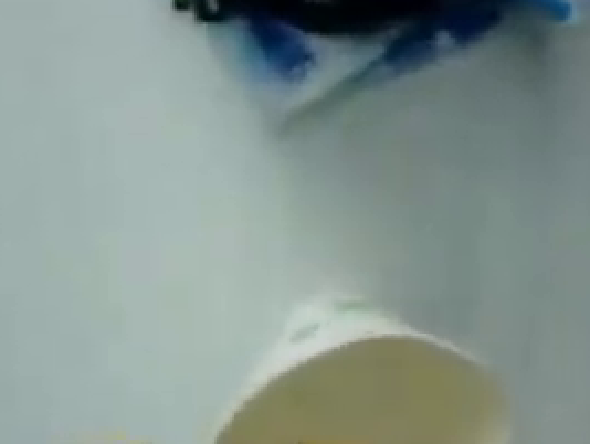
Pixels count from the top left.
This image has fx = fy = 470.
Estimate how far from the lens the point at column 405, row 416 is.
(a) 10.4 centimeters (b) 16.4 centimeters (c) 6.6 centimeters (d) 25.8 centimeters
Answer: (a) 10.4 centimeters
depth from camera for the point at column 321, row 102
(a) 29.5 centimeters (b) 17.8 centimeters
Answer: (b) 17.8 centimeters
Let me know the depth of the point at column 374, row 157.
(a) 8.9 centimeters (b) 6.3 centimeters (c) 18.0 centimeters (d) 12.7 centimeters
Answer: (c) 18.0 centimeters
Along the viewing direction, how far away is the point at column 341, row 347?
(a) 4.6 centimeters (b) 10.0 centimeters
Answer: (b) 10.0 centimeters
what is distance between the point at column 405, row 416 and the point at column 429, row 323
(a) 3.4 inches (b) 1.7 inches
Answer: (a) 3.4 inches
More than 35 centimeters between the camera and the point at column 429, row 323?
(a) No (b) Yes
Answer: (a) No
